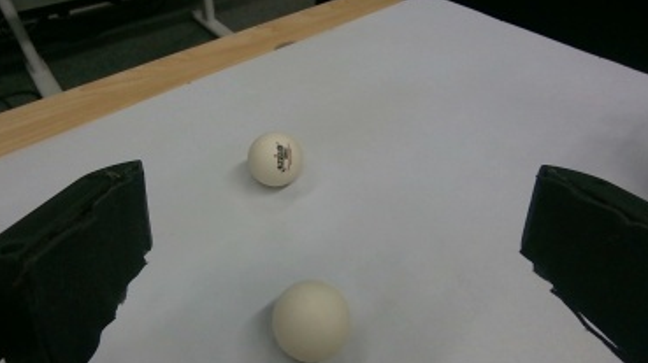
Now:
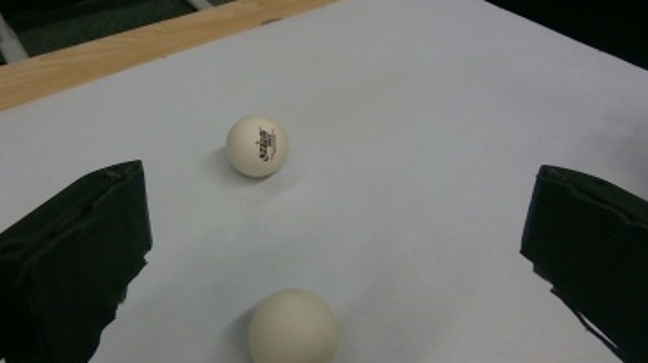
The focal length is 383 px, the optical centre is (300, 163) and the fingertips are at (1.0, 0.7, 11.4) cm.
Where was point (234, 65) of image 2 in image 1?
[252, 87]
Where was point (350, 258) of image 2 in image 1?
[363, 258]
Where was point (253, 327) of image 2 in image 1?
[276, 313]
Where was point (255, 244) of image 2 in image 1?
[275, 246]
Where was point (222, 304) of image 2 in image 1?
[246, 298]
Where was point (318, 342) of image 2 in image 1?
[334, 326]
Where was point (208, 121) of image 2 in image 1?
[230, 139]
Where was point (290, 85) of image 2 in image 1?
[304, 103]
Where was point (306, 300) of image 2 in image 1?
[322, 290]
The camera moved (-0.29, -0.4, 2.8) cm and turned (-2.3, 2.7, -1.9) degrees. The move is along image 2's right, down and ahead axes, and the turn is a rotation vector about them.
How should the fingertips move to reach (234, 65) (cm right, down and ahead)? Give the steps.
Same point in image 1: (252, 87)
Lens distortion: small
Without the rotation = (252, 87) rotated by (2.3, -2.7, 1.9) degrees = (236, 68)
Shift in y = 68 - 65 = 3 px, too small to triangulate
Depth by eye ≈ 34.7 cm
Right of the camera = (x - centre x) × depth / focal length = (234 - 300) × 34.7 / 383 = -6.0 cm
Down from the camera = (y - centre y) × depth / focal length = (65 - 163) × 34.7 / 383 = -8.9 cm
From the fingertips = (right, down, depth) - fingertips = (-6.0, -8.9, 34.7) - (1.0, 0.7, 11.4) = (-7.0, -9.6, 23.3) cm
Would closing now pinch that exact spot? no
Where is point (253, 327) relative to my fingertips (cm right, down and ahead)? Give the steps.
Same point in image 1: (276, 313)
Lens distortion: small
Without the rotation = (276, 313) rotated by (2.3, -2.7, 1.9) degrees = (254, 295)
Shift in y = 295 - 327 = -32 px
Pixels from centre = 295 - 163 = 132 px
Depth = (focal length × move down - pixels from centre × move ahead) / shift = (383 × (-0.4) - 132 × 2.8) / (-32) = (-153.2 - 369.6) / (-32) = -522.8 / (-32) = 16.3 cm
Right of the camera = (x - centre x) × depth / focal length = (253 - 300) × 16.3 / 383 = -2.0 cm
Down from the camera = (y - centre y) × depth / focal length = (327 - 163) × 16.3 / 383 = 7.0 cm
From the fingertips = (right, down, depth) - fingertips = (-2.0, 7.0, 16.3) - (1.0, 0.7, 11.4) = (-3.0, 6.3, 4.9) cm
Would closing now pinch that exact spot? no
